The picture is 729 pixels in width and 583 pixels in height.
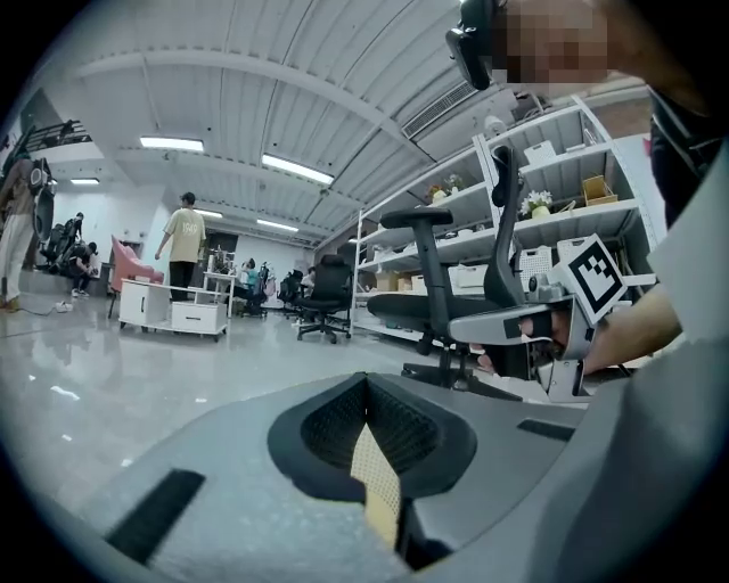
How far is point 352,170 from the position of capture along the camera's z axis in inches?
114.21

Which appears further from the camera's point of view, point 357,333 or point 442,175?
point 357,333

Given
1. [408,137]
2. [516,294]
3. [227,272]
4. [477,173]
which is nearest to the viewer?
[516,294]

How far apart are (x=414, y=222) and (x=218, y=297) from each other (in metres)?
4.16

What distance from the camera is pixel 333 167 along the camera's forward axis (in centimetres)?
282.1

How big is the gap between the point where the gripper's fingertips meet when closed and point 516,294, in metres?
0.51

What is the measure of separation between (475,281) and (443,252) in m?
0.54

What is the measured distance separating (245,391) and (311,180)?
3770mm

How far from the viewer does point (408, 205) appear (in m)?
2.25

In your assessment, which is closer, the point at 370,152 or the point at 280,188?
the point at 370,152

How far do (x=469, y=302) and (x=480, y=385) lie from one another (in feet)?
1.33

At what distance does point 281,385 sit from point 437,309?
2.657 feet

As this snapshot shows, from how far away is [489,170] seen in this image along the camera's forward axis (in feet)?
3.45

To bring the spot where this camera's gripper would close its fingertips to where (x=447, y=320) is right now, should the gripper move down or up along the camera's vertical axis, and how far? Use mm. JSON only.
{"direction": "down", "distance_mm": 39}

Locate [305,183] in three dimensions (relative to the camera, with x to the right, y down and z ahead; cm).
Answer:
(-120.4, -218.0, 316.7)

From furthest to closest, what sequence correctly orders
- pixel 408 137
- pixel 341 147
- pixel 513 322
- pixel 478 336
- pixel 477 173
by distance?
1. pixel 341 147
2. pixel 408 137
3. pixel 477 173
4. pixel 478 336
5. pixel 513 322

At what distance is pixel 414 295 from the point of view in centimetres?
56.4

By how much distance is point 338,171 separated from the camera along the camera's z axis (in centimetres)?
286.0

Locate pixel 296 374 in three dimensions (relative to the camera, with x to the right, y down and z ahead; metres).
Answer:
(-0.396, 0.510, 0.918)

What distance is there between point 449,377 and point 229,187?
5.20 metres

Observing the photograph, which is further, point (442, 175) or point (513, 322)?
point (442, 175)

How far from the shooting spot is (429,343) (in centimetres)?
71.8

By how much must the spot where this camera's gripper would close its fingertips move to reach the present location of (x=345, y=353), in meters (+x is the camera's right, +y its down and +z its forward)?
(-0.168, 0.532, 1.362)

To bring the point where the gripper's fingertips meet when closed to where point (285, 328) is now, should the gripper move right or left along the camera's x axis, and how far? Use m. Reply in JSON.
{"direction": "left", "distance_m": 1.203}

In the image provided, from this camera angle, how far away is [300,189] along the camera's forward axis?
3511mm

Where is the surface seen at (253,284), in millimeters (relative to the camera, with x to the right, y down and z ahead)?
(-2242, -82, 3152)

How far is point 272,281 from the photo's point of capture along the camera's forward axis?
3448mm
